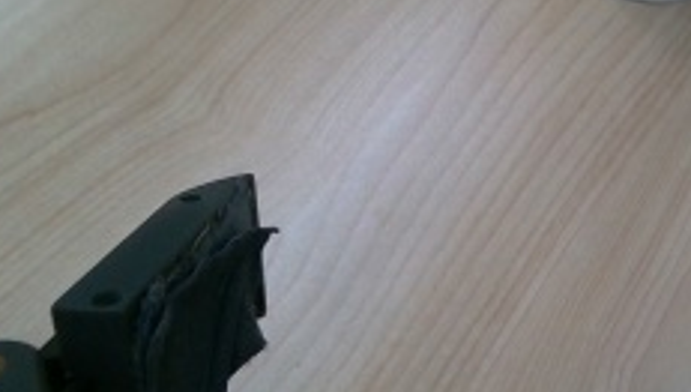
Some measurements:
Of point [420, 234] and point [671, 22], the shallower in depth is point [420, 234].
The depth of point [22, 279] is 8.1 inches.
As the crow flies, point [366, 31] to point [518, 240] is 3.9 inches.
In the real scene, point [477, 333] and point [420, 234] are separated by 1.5 inches, point to point.
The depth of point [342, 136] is 9.1 inches.
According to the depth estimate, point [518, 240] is 8.6 inches from the camera.
